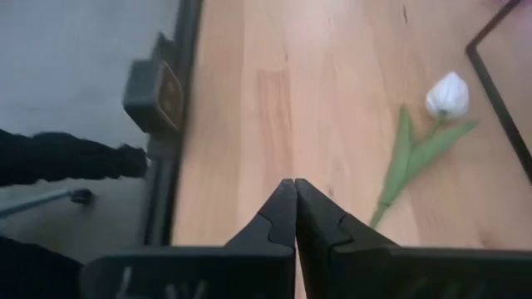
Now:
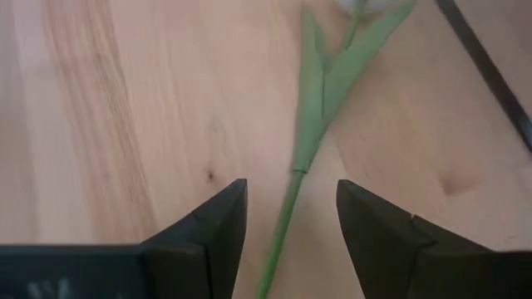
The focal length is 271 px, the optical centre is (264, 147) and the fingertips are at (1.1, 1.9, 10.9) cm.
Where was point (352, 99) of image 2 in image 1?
[426, 170]
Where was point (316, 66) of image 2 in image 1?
[406, 145]
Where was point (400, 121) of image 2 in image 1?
[458, 192]
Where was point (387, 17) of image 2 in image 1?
[459, 126]
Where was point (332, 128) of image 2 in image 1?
[410, 183]
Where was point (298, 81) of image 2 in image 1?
[392, 150]
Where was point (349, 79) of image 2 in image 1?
[427, 157]
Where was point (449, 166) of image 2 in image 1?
[490, 227]
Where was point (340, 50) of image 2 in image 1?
[424, 139]
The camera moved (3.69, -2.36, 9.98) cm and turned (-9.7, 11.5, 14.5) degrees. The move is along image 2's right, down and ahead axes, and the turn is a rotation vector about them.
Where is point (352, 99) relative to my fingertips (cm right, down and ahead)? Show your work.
Same point in image 1: (426, 170)
Lens distortion: small
With the camera's turn undone = (426, 170) rotated by (9.7, -11.5, -14.5) degrees = (356, 93)
Shift in y = 93 - 99 = -6 px, too small to triangulate
Estimated depth ≈ 14.5 cm
Right of the camera = (x - centre x) · depth / focal length = (352 - 264) · 14.5 / 271 = 4.7 cm
Down from the camera = (y - centre y) · depth / focal length = (99 - 147) · 14.5 / 271 = -2.6 cm
Offset = (right, down, depth) - fingertips = (4.7, -2.6, 14.5) - (1.1, 1.9, 10.9) = (3.6, -4.5, 3.6) cm
Between the fingers? no
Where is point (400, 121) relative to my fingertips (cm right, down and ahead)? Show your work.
Same point in image 1: (458, 192)
Lens distortion: small, but the shift is too small to rely on once the turn is undone
Estimated depth ≈ 14.4 cm
Right of the camera = (x - centre x) · depth / focal length = (400 - 264) · 14.4 / 271 = 7.2 cm
Down from the camera = (y - centre y) · depth / focal length = (121 - 147) · 14.4 / 271 = -1.4 cm
Offset = (right, down, depth) - fingertips = (7.2, -1.4, 14.4) - (1.1, 1.9, 10.9) = (6.1, -3.3, 3.5) cm
Between the fingers? no
